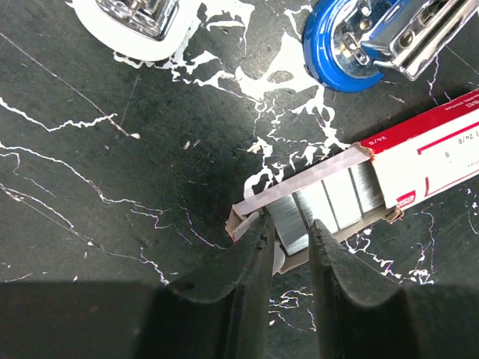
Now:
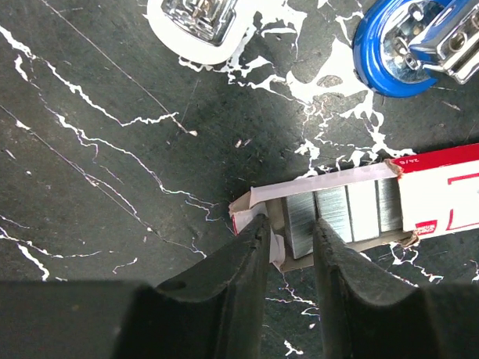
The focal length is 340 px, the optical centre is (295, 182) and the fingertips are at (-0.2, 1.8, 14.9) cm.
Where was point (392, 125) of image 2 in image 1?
[343, 119]
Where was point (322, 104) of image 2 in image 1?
[273, 100]
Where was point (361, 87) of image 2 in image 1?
[311, 82]
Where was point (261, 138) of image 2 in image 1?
[212, 138]
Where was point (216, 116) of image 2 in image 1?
[160, 117]
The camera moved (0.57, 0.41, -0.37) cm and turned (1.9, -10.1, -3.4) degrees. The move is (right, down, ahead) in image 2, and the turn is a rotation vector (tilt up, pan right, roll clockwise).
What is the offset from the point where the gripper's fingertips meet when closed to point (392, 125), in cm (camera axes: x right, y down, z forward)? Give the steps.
Same point in image 1: (343, 119)
Lens distortion: small
With the camera's turn undone = (343, 119) rotated by (-1.9, 10.1, 3.4) degrees = (409, 133)
Parallax in x = 409 - 392 = 17 px
Pixels from centre = 409 - 295 = 114 px
Depth = (focal length * move right - pixels from centre * move ahead) / parallax = (340 * 0.57 - 114 * (-0.37)) / 17 = (193.8 - (-42.18)) / 17 = 235.98 / 17 = 13.9 cm
Right of the camera = (x - centre x) * depth / focal length = (392 - 295) * 13.9 / 340 = 4.0 cm
Down from the camera = (y - centre y) * depth / focal length = (125 - 182) * 13.9 / 340 = -2.3 cm
From the fingertips = (right, down, depth) - fingertips = (4.0, -2.3, 13.9) - (-0.2, 1.8, 14.9) = (4.2, -4.1, -1.0) cm
If I closed now, would that point be between the fingertips? no
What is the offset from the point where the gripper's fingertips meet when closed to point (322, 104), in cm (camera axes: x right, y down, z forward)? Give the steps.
Same point in image 1: (273, 100)
Lens distortion: small
With the camera's turn undone = (273, 100) rotated by (-1.9, 10.1, 3.4) degrees = (338, 112)
Parallax in x = 338 - 322 = 16 px
Pixels from centre = 338 - 295 = 43 px
Depth = (focal length * move right - pixels from centre * move ahead) / parallax = (340 * 0.57 - 43 * (-0.37)) / 16 = (193.8 - (-15.91)) / 16 = 209.71 / 16 = 13.1 cm
Right of the camera = (x - centre x) * depth / focal length = (322 - 295) * 13.1 / 340 = 1.0 cm
Down from the camera = (y - centre y) * depth / focal length = (104 - 182) * 13.1 / 340 = -3.0 cm
From the fingertips = (right, down, depth) - fingertips = (1.0, -3.0, 13.1) - (-0.2, 1.8, 14.9) = (1.2, -4.8, -1.8) cm
If I closed now, would that point be between the fingertips? no
